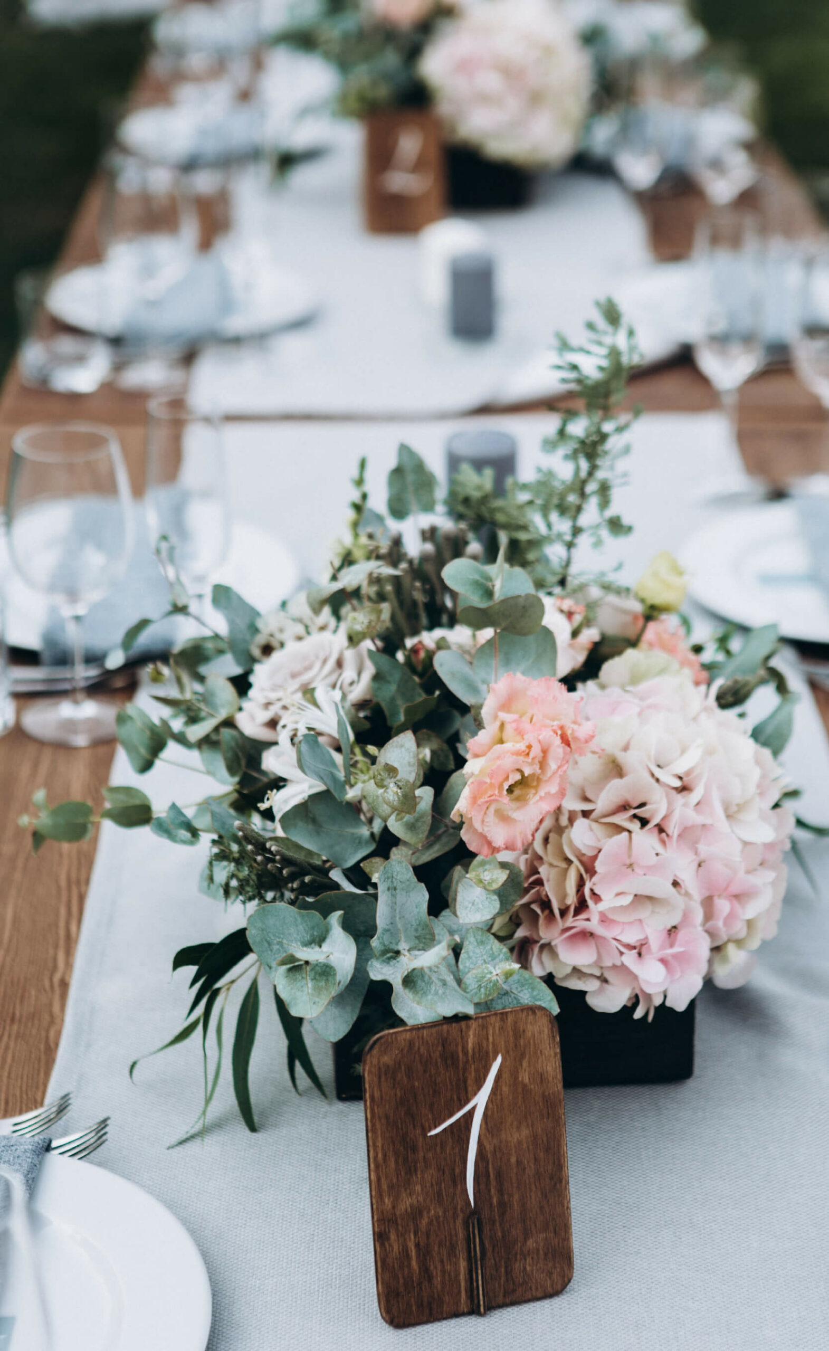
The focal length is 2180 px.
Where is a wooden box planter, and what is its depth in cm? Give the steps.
Position in the image: (579, 1045)
Edges: (334, 1045), (693, 1045)
Span in the image = 693 - 334 = 359 px
Actual span ≈ 20.9 cm
Depth = focal length * actual span / span in the image = 2180 * 20.9 / 359 = 126.9 cm
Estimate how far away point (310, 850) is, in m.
1.222
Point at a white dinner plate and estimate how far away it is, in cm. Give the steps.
Position in the image: (243, 321)
Edges: (46, 302), (316, 299)
Span in the image = sqrt((316 - 46)^2 + (302 - 299)^2) = 270 px
Actual span ≈ 26.3 cm
Depth = focal length * actual span / span in the image = 2180 * 26.3 / 270 = 212.3 cm
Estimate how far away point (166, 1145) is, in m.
1.251
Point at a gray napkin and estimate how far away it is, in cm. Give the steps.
Position in the image: (119, 611)
Edges: (62, 665), (160, 568)
Span in the image = sqrt((160 - 62)^2 + (665 - 568)^2) = 138 px
Actual span ≈ 10.2 cm
Depth = focal length * actual span / span in the image = 2180 * 10.2 / 138 = 161.1 cm
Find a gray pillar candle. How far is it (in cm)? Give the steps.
Position in the image: (473, 296)
Edges: (473, 253), (473, 339)
Span in the image = 339 - 253 = 86 px
Actual span ≈ 8.1 cm
Depth = focal length * actual span / span in the image = 2180 * 8.1 / 86 = 205.3 cm
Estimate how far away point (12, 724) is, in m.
1.548
